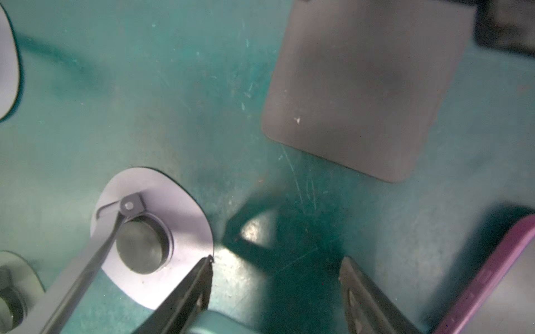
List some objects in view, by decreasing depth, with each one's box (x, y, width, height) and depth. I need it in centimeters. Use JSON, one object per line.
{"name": "gray flat plate", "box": [91, 168, 122, 142], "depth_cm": 11.0}
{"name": "black plastic part", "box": [116, 215, 54, 59], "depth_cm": 10.9}
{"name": "gray flat plate", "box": [262, 0, 213, 182], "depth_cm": 8.0}

